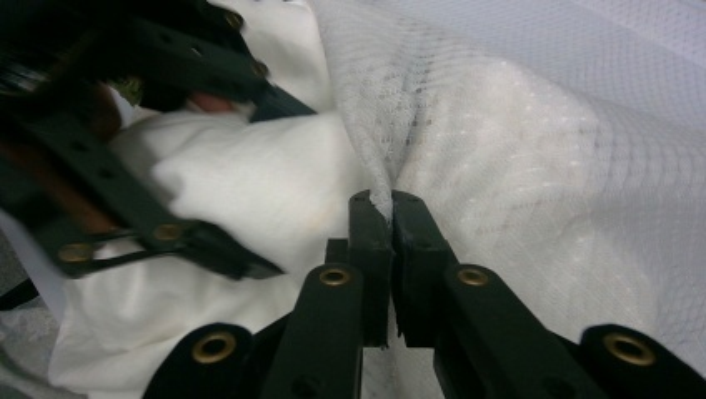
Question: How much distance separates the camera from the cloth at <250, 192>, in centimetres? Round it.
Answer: 13

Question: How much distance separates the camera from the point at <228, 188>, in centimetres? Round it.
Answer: 13

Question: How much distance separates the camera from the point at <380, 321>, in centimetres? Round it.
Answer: 8

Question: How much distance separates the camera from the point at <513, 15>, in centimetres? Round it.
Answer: 28

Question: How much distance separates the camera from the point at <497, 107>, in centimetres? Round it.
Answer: 16

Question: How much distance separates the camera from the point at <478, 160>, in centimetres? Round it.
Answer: 16

